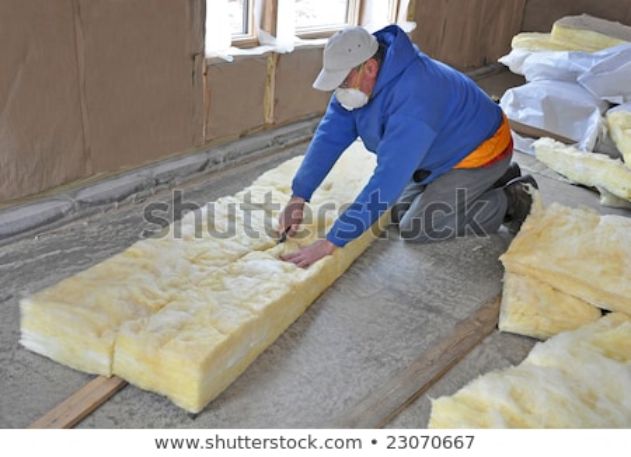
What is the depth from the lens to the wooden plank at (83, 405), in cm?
190.7
